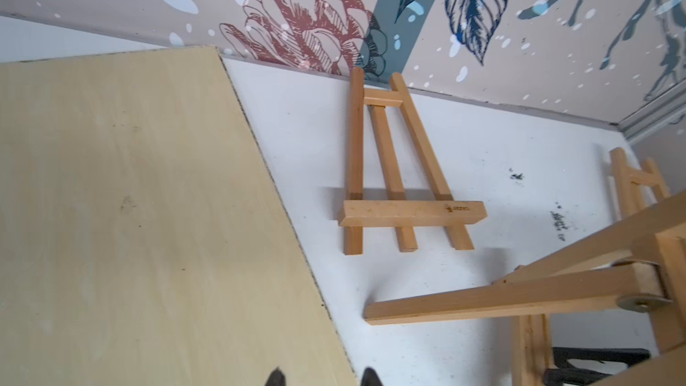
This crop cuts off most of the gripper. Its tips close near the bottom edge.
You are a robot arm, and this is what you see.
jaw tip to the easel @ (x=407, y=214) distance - 29 centimetres
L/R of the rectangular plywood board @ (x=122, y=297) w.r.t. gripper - left
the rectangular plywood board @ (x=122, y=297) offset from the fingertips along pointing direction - 15 centimetres
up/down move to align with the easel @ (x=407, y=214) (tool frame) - down by 8 centimetres
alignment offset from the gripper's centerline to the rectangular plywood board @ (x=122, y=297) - left by 18 centimetres, then down by 10 centimetres
